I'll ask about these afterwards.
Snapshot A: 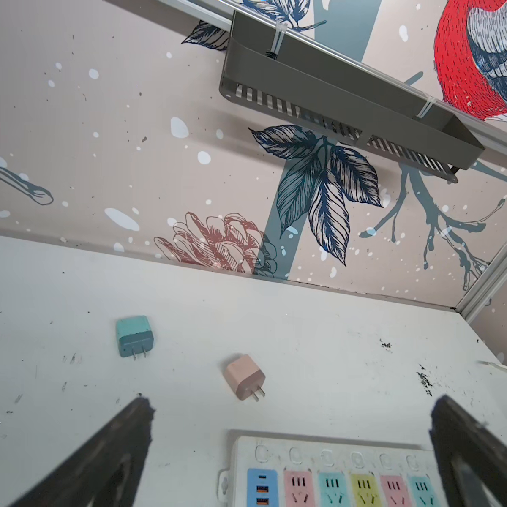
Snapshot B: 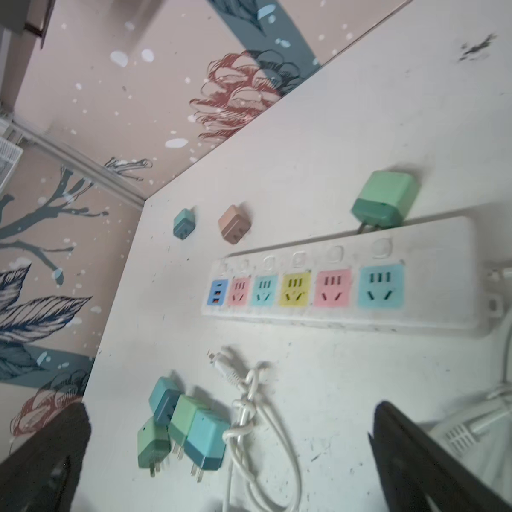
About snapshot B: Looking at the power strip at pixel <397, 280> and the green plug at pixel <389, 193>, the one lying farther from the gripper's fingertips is the green plug.
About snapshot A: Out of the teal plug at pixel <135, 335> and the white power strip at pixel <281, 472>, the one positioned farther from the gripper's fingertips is the teal plug.
